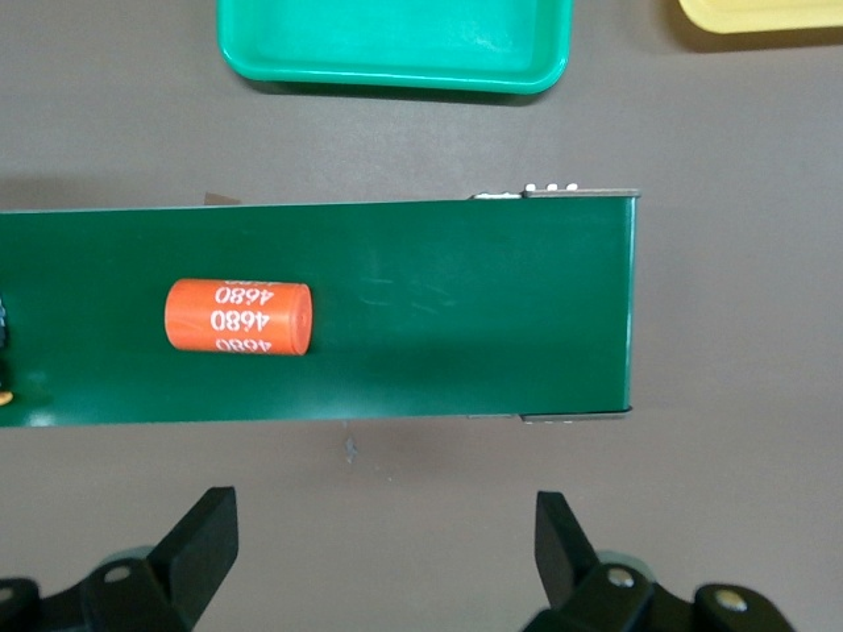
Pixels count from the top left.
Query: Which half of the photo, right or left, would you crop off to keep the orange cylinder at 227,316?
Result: right
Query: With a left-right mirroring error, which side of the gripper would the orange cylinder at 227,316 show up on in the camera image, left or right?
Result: right
